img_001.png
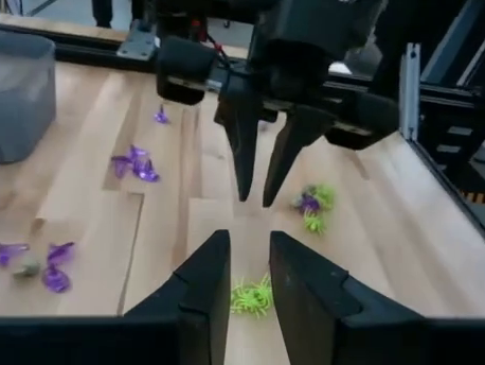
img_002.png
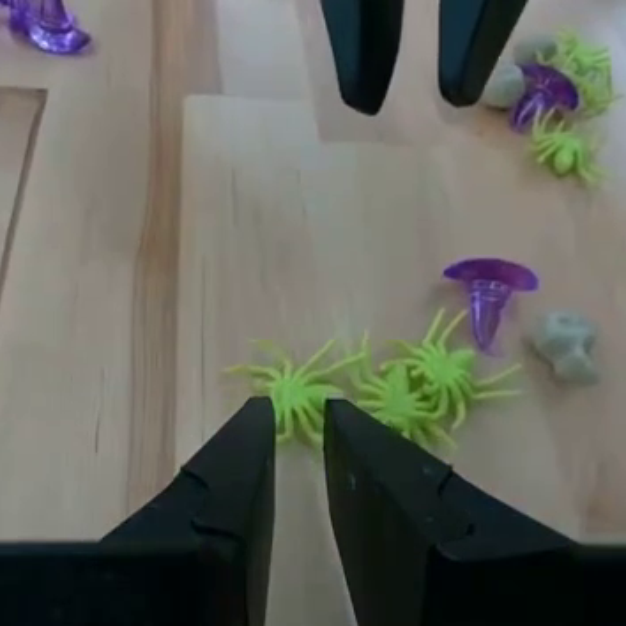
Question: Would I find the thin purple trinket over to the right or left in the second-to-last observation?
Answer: left

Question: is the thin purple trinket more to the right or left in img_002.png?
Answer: right

